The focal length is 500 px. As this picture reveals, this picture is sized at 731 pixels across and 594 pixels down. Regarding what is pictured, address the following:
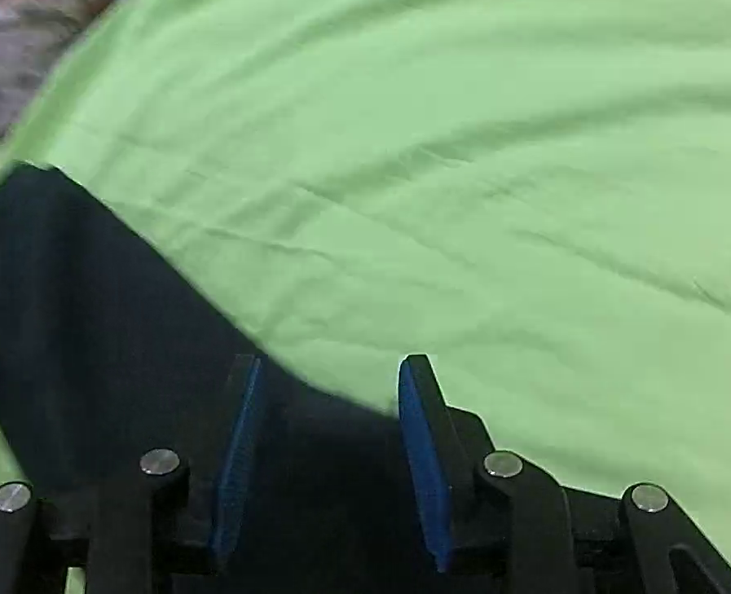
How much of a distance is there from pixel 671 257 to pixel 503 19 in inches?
4.70

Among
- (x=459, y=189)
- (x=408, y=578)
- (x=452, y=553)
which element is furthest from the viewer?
(x=459, y=189)

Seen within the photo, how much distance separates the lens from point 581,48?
0.551ft

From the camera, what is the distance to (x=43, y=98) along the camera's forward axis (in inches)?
11.65

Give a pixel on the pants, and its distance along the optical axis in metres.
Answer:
(107, 322), 0.190 metres

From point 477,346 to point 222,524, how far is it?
0.104 meters

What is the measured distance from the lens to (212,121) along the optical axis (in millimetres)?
232

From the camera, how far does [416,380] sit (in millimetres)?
110

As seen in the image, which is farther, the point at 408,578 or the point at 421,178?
the point at 421,178

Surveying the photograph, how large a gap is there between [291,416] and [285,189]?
0.093m

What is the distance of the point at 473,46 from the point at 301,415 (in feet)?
0.519

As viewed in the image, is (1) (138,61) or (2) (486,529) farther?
(1) (138,61)

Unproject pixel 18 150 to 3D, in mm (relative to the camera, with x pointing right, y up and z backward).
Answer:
(-253, 102, -294)

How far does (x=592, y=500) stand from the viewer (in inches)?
3.10

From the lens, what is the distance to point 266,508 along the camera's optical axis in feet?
0.501

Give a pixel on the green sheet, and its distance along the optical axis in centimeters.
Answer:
(578, 108), 16.5 centimeters

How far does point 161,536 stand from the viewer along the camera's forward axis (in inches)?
2.65

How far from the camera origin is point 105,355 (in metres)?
0.185

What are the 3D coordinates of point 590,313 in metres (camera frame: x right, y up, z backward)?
(0.071, -0.006, -0.149)
